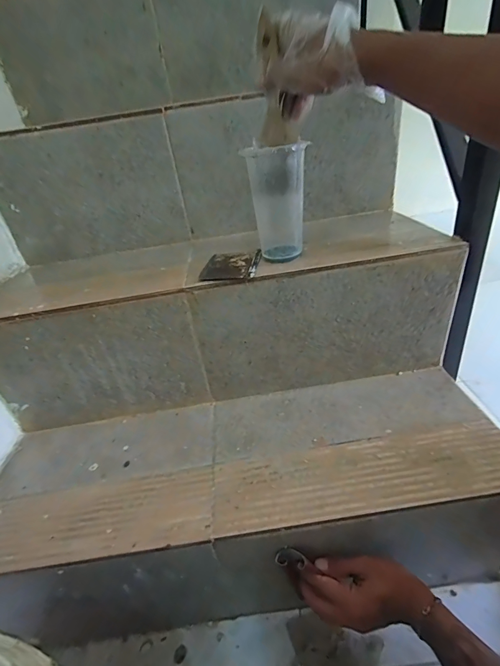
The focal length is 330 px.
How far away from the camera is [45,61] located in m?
0.636

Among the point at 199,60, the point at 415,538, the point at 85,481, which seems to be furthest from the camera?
the point at 199,60

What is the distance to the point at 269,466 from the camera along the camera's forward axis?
0.452 metres

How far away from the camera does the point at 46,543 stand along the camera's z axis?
39.9cm

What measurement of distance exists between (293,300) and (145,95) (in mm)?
554

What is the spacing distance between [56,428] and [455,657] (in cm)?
59.0

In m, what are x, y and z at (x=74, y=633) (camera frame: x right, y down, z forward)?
(-0.263, 0.450, 0.494)

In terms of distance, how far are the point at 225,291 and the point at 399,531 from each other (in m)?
0.501

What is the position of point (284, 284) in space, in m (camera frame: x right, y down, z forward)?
(0.048, -0.068, 0.464)

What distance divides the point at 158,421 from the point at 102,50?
0.700m

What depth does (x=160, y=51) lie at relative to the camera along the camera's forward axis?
644mm

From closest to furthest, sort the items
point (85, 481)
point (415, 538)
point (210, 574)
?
point (210, 574)
point (85, 481)
point (415, 538)

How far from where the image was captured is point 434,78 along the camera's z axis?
0.279 meters

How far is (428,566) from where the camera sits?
529mm

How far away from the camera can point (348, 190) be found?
0.627m

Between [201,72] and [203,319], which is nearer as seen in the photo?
[203,319]

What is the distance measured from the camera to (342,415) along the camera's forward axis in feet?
1.670

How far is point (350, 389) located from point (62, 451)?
1.553 feet

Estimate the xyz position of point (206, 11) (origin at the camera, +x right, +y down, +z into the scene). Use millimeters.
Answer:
(-81, -606, 622)

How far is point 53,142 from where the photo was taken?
0.529 meters

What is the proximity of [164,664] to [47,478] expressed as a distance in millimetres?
312

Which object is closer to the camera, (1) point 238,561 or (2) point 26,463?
(1) point 238,561

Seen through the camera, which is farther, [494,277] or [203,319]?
[494,277]
